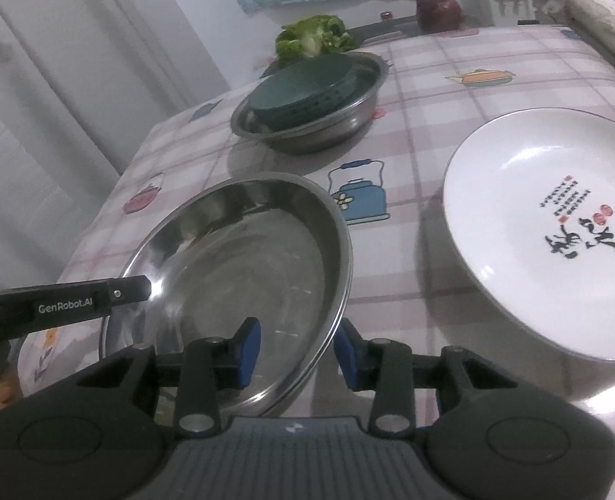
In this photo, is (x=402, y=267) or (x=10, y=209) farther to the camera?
(x=10, y=209)

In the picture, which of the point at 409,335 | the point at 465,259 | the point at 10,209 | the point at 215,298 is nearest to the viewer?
the point at 465,259

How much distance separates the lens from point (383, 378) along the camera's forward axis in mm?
76

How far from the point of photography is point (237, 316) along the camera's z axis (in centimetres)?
18.4

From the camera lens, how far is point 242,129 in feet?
0.997

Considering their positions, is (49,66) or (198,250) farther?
(49,66)

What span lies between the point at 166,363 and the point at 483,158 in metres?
0.212

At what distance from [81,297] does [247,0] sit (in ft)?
7.386

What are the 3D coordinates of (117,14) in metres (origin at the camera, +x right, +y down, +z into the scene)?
(-0.949, -1.193, 1.163)

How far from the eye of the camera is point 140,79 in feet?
4.577

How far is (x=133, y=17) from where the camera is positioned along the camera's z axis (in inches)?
48.90

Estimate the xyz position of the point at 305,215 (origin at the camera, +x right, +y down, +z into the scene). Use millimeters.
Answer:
(-1, -20, 192)

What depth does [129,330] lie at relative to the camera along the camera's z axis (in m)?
0.187

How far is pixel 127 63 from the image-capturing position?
130.5cm

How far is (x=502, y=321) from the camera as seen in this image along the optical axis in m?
0.152

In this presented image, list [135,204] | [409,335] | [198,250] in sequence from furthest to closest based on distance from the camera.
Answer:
[135,204]
[198,250]
[409,335]

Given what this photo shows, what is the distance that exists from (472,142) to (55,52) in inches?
61.45

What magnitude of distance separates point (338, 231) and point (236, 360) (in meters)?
0.085

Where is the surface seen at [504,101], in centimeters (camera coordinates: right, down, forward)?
(19.1, -14.1, 25.6)

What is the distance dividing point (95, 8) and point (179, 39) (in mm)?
511

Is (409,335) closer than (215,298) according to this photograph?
Yes

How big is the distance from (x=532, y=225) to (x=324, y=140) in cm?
18.9

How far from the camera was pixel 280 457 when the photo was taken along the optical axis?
48 mm
